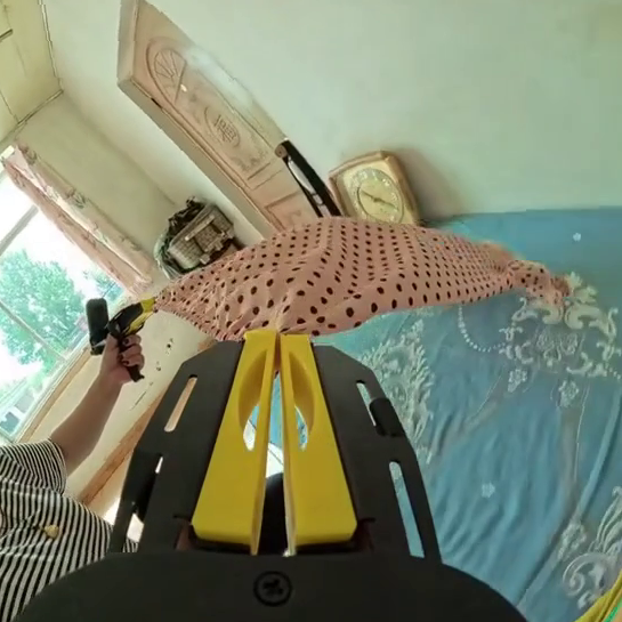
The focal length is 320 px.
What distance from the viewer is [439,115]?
0.718 metres

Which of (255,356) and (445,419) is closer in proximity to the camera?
(255,356)

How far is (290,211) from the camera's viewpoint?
1.722 metres

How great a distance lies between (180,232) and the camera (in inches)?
76.77

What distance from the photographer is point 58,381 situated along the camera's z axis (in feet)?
7.251

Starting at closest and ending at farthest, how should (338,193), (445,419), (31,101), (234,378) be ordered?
(234,378) → (445,419) → (338,193) → (31,101)

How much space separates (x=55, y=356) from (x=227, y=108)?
255.7cm

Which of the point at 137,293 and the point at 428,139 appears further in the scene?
the point at 137,293

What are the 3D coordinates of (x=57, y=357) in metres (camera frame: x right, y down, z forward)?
(-2.296, 0.383, 2.292)

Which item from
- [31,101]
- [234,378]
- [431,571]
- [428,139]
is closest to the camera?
[431,571]

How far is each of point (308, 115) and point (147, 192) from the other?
2031 mm

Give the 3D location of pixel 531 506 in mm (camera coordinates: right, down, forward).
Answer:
(301, 245, 316)

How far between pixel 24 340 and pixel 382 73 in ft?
10.653

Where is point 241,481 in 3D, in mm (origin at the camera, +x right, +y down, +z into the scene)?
(-15, 38, 63)

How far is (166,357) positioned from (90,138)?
6.827 feet

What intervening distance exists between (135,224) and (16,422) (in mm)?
2248

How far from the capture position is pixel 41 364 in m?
2.224

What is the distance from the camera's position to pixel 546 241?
24.52 inches

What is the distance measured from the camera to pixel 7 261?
203.2 centimetres

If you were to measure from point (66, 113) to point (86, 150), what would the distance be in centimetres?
42.3

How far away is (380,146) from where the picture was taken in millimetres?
927

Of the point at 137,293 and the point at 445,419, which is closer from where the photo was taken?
the point at 445,419

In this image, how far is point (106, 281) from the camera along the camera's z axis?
239.8cm
